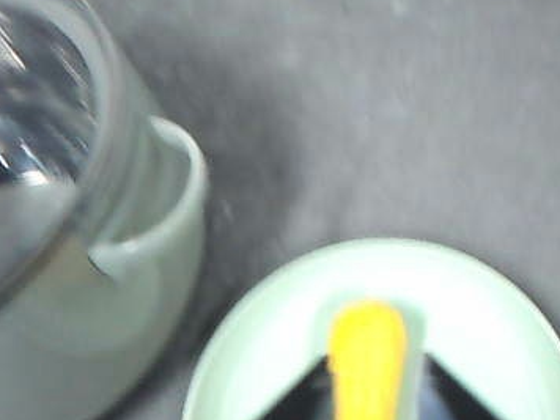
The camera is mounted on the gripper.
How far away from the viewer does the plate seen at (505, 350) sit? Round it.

It's 0.36 metres away.

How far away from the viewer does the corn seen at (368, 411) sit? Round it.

It's 0.33 metres away.

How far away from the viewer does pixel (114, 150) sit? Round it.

It's 0.32 metres away.

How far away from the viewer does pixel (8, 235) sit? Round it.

It's 0.45 metres away.

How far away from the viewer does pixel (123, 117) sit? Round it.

It's 0.32 metres away.

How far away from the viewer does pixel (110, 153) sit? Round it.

It's 0.31 metres away.

